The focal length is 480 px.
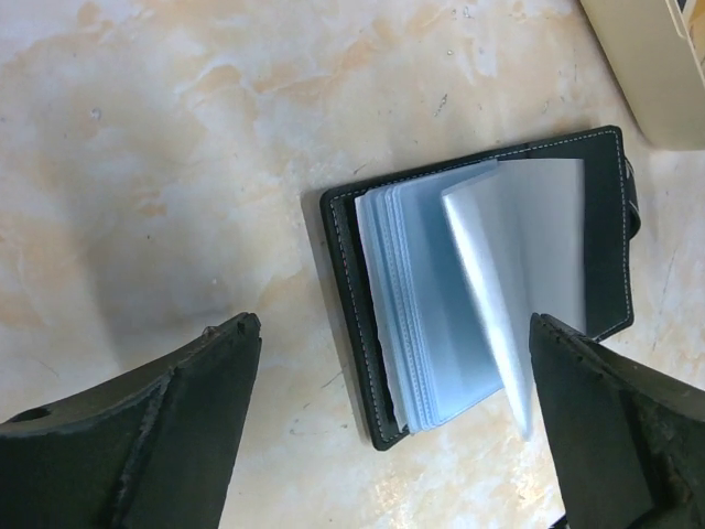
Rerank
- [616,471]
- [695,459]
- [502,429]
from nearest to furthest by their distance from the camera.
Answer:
[695,459] → [616,471] → [502,429]

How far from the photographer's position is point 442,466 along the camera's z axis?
0.210 m

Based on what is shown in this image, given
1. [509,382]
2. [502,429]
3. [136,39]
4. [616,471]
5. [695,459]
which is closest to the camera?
[695,459]

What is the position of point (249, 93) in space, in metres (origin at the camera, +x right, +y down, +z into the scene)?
(-0.033, -0.055, 0.155)

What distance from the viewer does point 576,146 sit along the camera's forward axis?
0.208 m

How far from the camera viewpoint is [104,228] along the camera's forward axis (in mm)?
141

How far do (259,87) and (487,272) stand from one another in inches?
3.80

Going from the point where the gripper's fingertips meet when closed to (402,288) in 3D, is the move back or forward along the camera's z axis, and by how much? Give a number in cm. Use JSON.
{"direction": "forward", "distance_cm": 1.9}

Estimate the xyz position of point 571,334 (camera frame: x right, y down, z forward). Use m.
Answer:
(0.057, 0.018, 0.119)

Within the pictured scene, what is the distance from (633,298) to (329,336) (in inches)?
7.72

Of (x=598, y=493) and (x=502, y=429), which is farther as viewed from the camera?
(x=502, y=429)

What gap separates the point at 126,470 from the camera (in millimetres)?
80

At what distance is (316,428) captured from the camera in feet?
0.587

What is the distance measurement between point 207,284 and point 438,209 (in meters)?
0.083

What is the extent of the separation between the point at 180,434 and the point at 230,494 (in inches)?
3.23

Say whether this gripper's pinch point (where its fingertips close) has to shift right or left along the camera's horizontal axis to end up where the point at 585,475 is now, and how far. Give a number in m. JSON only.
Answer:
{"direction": "right", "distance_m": 0.039}

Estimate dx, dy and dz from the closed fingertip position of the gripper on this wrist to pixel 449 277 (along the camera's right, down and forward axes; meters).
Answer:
(0.024, -0.015, 0.027)

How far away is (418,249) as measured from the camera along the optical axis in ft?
0.551

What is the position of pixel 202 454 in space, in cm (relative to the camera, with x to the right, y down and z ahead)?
(-3.3, 4.2, 10.9)

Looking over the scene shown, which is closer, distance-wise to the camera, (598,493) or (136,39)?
(598,493)

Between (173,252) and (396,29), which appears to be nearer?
(173,252)

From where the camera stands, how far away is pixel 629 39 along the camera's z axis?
208 mm

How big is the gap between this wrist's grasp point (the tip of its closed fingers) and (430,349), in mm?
35

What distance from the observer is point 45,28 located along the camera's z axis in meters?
0.130

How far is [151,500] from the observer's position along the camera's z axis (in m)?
0.087

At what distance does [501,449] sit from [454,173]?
0.139m

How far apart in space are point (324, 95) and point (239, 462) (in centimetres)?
13.0
